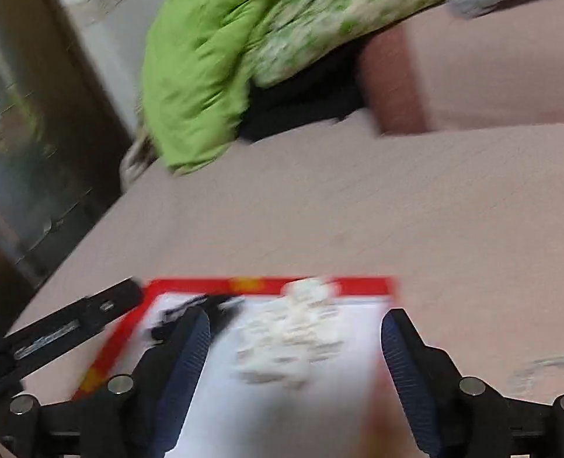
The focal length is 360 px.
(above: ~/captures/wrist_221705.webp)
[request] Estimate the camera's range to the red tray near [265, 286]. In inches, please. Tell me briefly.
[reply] Maybe 12.6 in.
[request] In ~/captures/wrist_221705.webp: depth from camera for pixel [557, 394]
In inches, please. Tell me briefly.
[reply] Looks like 6.4 in.
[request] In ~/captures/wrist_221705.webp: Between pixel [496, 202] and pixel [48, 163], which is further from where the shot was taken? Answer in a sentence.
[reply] My answer is pixel [48, 163].
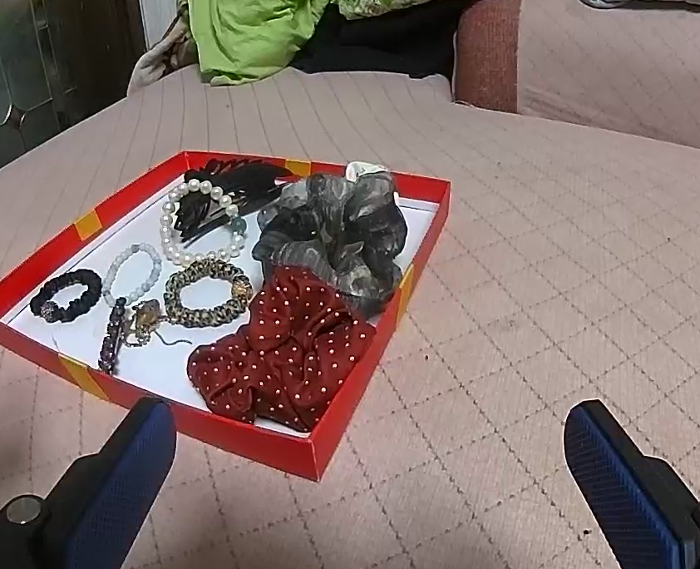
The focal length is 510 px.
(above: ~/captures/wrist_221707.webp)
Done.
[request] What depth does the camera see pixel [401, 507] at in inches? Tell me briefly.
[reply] Roughly 8.1 in from the viewpoint.
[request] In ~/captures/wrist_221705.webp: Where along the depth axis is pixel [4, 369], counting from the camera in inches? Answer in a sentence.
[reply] The camera is 4.4 in from pixel [4, 369].
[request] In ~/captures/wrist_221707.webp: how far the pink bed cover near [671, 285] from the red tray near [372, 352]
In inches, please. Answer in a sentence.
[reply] It comes to 9.3 in.
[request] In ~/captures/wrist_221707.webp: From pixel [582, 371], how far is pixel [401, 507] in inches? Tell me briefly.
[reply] Looks like 5.3 in.
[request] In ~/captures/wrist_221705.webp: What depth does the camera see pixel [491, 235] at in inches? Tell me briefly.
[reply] 11.4 in from the camera.
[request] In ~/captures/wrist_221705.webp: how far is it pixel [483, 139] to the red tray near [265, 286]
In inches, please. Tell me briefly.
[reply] Looks like 13.7 in.
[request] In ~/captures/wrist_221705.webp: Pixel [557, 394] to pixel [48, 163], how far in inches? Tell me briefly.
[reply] Close to 46.8 in.
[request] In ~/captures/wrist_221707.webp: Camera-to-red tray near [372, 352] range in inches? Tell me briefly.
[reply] 9.8 in.
